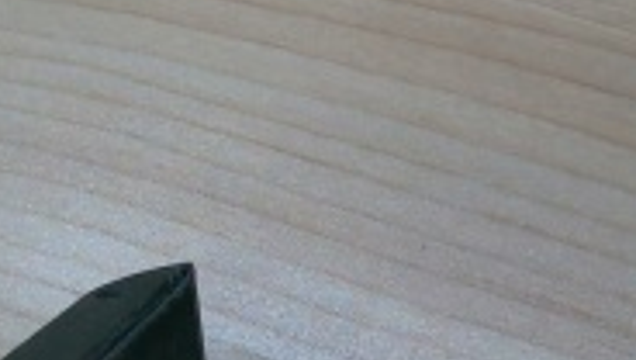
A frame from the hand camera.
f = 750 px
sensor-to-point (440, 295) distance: 4.1 inches
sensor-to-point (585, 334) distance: 3.9 inches
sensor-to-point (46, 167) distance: 5.1 inches
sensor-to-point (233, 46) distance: 5.4 inches
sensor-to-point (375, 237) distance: 4.4 inches
